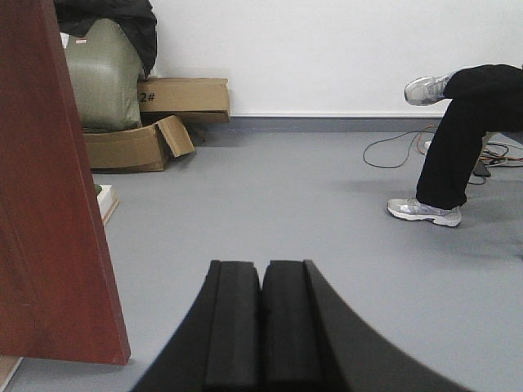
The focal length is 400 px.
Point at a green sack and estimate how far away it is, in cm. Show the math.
Position in the image: (104, 64)
Edge pixels: (94, 22), (119, 130)
Span in pixels = √((119 − 94)² + (130 − 22)²) = 111 px
True span ≈ 57.0 cm
Distance = focal length × true span / span in pixels = 400 × 57.0 / 111 = 205.4 cm
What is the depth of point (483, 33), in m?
2.265
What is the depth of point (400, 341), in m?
1.201
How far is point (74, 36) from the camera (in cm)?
200.9
